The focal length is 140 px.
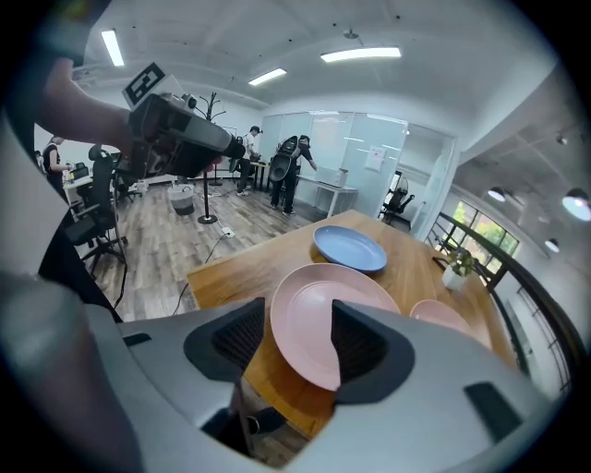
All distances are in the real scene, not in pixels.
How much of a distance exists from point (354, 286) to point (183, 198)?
241.9cm

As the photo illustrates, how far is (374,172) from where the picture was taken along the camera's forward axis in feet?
7.71

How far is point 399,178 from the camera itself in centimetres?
393.2

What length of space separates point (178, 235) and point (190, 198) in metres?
0.75

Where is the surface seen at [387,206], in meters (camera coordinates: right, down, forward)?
(2.983, -0.901, 4.064)

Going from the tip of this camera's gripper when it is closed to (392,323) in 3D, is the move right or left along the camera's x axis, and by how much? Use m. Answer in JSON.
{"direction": "right", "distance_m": 0.052}

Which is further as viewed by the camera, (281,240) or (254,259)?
(281,240)

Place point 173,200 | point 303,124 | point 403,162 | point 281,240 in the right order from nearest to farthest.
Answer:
point 281,240 → point 173,200 → point 303,124 → point 403,162

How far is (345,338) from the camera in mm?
68

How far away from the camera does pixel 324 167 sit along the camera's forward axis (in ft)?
6.60

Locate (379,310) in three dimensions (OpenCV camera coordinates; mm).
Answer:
(44, 41, 63)

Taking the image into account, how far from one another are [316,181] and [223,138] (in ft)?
7.27

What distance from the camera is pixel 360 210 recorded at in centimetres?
273.3

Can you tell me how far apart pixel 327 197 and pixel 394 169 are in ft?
5.00

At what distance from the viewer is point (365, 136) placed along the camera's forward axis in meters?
2.24

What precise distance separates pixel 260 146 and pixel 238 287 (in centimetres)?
506.4

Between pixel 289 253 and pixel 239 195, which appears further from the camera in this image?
pixel 239 195

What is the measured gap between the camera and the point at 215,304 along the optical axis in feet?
0.70

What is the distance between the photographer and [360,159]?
244.4 centimetres

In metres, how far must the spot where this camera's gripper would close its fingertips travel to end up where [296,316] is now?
0.15

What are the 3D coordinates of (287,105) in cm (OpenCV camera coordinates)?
(-25.2, -366.7, 314.9)

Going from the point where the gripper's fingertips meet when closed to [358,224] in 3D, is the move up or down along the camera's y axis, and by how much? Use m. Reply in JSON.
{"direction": "up", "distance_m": 0.106}

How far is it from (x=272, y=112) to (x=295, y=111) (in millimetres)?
1003

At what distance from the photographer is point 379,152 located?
7.167 feet

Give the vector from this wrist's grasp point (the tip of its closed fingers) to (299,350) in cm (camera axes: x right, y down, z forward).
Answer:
(1.2, 12.0, 6.5)

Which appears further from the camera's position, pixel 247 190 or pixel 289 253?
pixel 247 190

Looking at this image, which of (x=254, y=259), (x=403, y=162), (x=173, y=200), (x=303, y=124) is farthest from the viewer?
(x=403, y=162)
